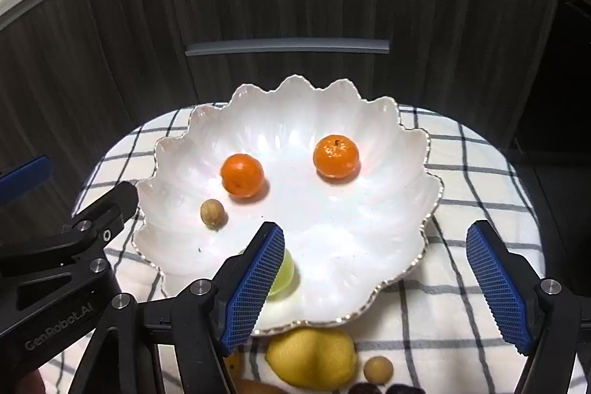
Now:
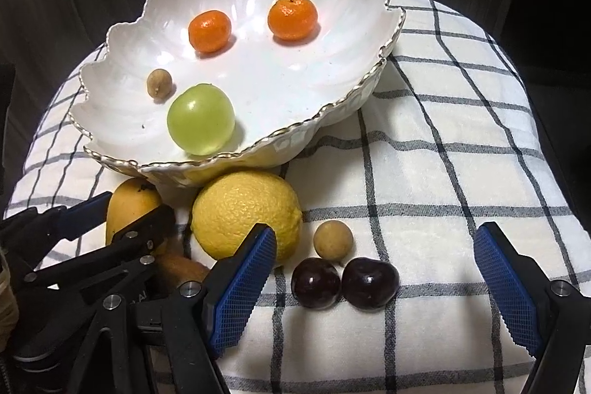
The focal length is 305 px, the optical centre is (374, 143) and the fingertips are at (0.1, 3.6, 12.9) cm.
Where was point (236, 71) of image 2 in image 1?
[285, 208]
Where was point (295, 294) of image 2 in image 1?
out of view
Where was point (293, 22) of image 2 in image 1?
[337, 165]
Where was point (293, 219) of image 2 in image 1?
[353, 362]
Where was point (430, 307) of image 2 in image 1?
out of view
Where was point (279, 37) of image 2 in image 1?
[323, 174]
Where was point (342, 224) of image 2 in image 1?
[385, 358]
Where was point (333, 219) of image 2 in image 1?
[377, 354]
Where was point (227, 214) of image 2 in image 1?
[305, 363]
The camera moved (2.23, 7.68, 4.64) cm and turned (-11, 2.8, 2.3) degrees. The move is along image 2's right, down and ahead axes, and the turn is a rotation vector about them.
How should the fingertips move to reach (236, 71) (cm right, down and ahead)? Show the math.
Match in image 1: (285, 208)
Lens distortion: too large to triangulate
Depth by eye ≈ 25.3 cm
Right of the camera ≈ -12.6 cm
Down from the camera ≈ -6.6 cm
From the fingertips = (right, down, depth) − fingertips = (-12.6, -6.6, 25.3) − (0.1, 3.6, 12.9) = (-12.7, -10.2, 12.4) cm
Would the fingertips close on that exact spot? no
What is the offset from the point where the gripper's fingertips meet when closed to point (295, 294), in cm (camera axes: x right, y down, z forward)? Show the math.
Match in image 1: out of view, so can't triangulate
Depth by eye ≈ 14.0 cm
Right of the camera ≈ -4.1 cm
Down from the camera ≈ 7.8 cm
From the fingertips = (right, down, depth) − fingertips = (-4.1, 7.8, 14.0) − (0.1, 3.6, 12.9) = (-4.2, 4.2, 1.1) cm
Would the fingertips close on that exact spot? no
